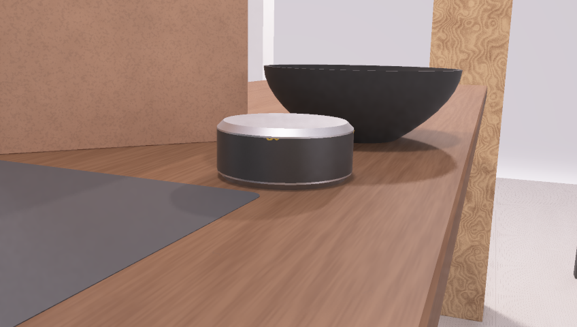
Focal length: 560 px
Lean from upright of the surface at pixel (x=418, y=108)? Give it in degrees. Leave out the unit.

40

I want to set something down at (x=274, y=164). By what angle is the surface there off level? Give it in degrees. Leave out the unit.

90

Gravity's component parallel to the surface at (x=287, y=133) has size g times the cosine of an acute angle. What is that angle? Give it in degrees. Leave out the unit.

43

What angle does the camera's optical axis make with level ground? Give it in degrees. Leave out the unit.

11

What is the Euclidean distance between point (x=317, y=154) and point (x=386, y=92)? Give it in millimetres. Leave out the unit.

137

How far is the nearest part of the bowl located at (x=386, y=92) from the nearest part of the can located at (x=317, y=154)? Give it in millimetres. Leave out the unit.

55

